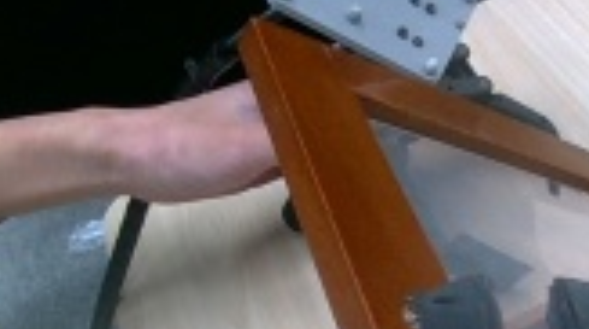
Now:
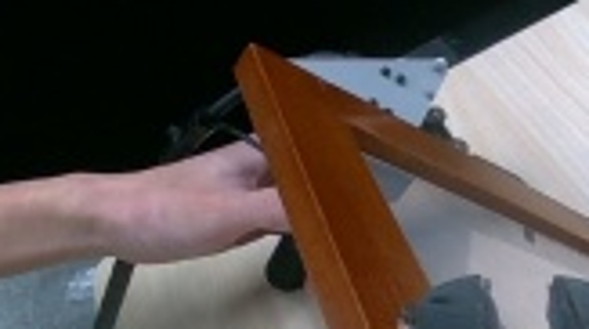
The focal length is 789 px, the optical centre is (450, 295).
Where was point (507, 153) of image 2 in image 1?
[530, 93]
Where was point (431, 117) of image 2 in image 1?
[457, 54]
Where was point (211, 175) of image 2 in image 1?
[231, 109]
